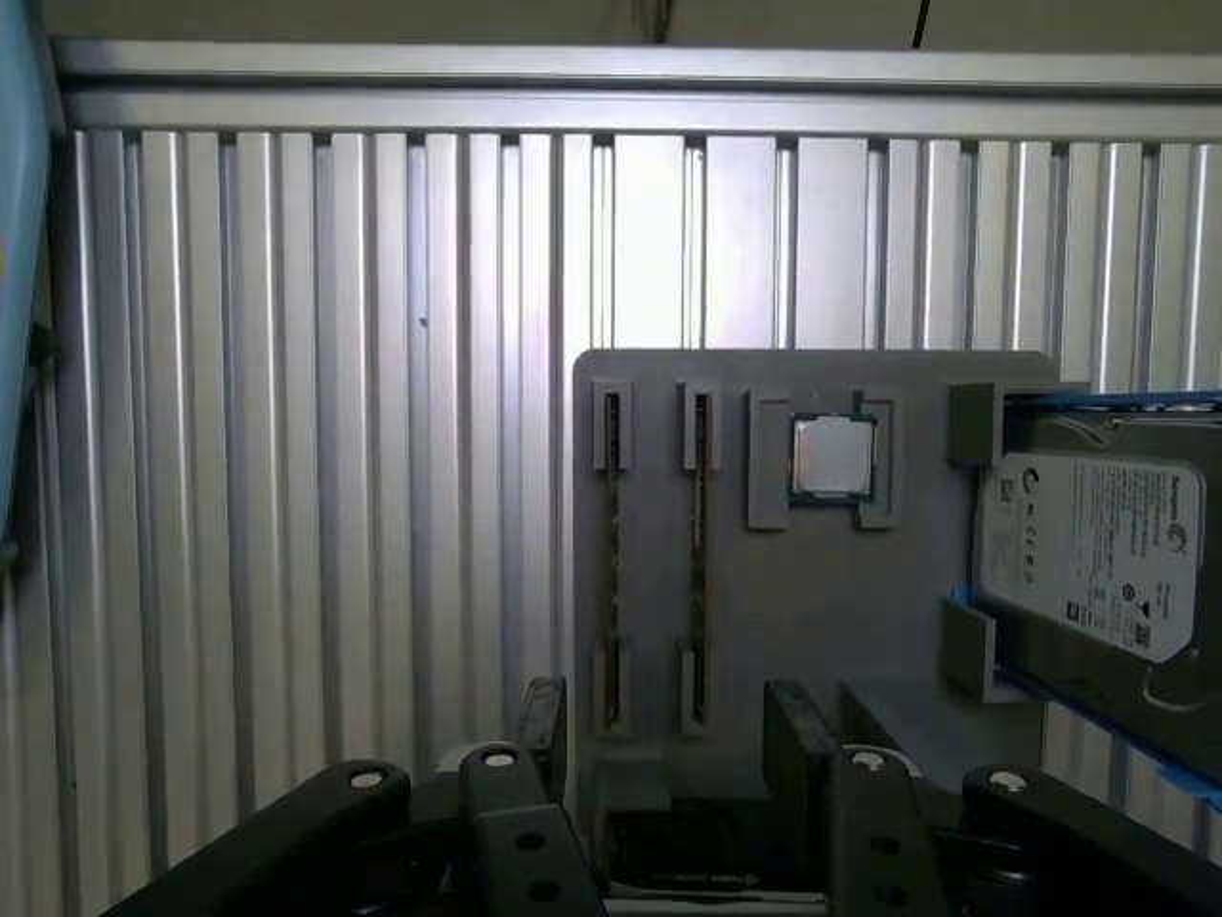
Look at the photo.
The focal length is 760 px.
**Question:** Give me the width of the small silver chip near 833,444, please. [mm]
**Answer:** Around 34 millimeters, I'd say.

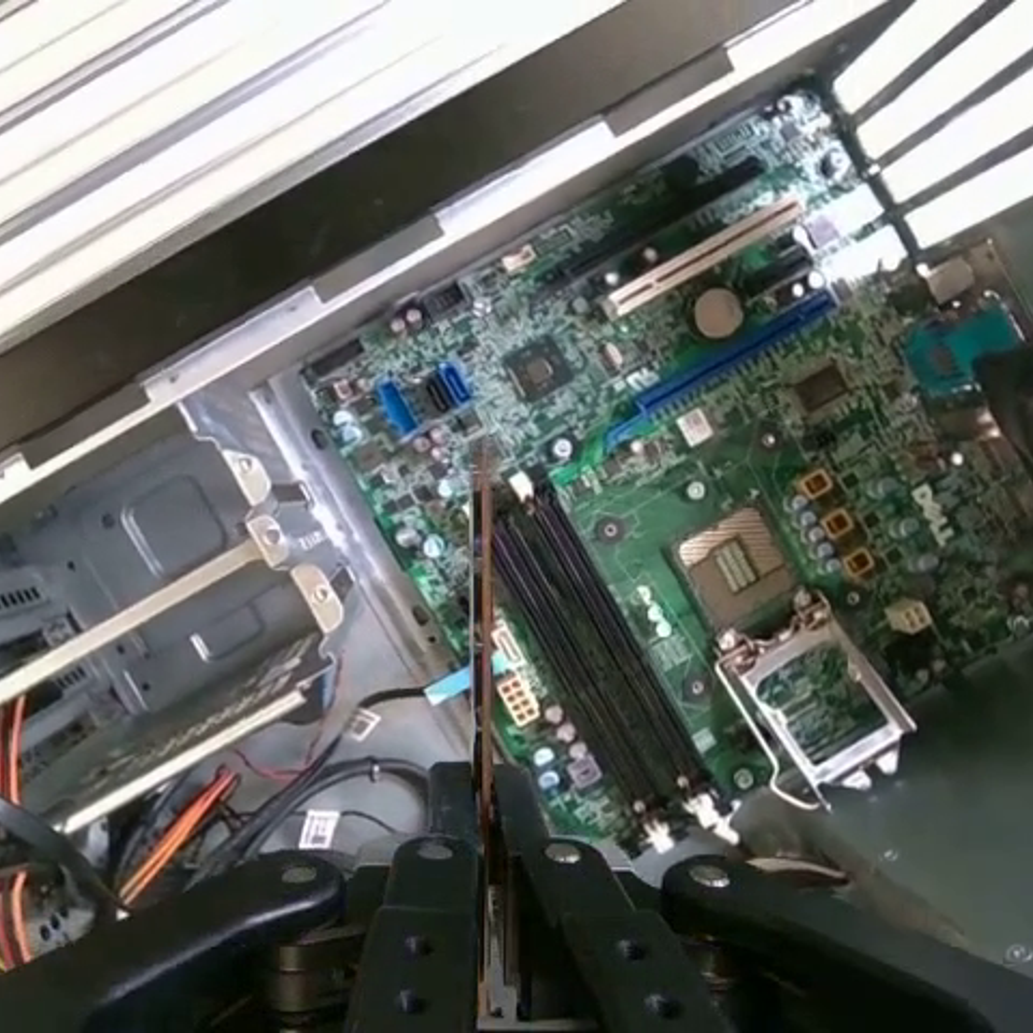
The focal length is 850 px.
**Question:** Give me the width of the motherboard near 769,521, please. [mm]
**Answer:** Around 245 millimeters, I'd say.

